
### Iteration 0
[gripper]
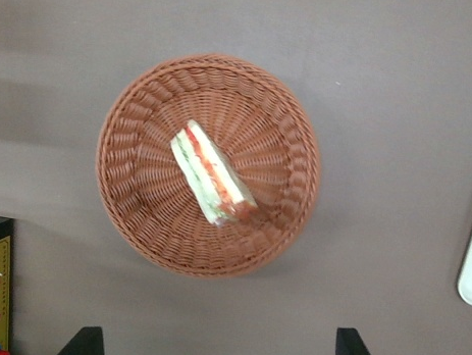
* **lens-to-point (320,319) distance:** 599 millimeters

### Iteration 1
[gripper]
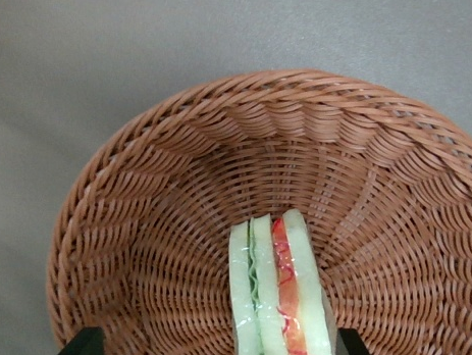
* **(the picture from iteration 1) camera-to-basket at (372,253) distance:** 251 millimeters

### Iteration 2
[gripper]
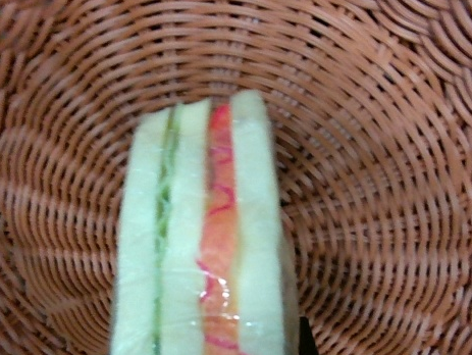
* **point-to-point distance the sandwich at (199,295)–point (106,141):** 93 millimeters
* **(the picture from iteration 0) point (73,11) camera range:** 559 millimeters
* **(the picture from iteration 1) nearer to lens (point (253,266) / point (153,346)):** point (253,266)

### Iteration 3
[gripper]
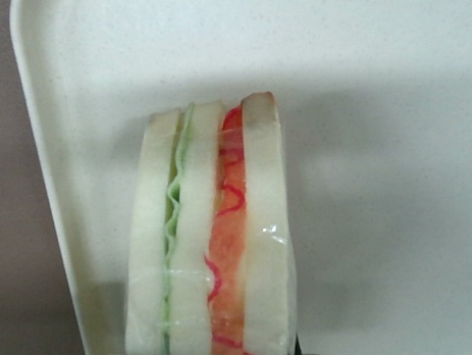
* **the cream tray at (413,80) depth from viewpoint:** 159 millimeters
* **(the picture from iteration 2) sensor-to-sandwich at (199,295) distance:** 104 millimeters
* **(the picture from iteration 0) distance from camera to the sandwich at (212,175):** 480 millimeters
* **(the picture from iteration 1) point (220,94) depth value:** 205 millimeters
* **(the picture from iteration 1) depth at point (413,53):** 239 millimeters
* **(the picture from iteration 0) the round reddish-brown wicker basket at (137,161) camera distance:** 568 millimeters
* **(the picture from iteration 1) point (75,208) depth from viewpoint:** 229 millimeters
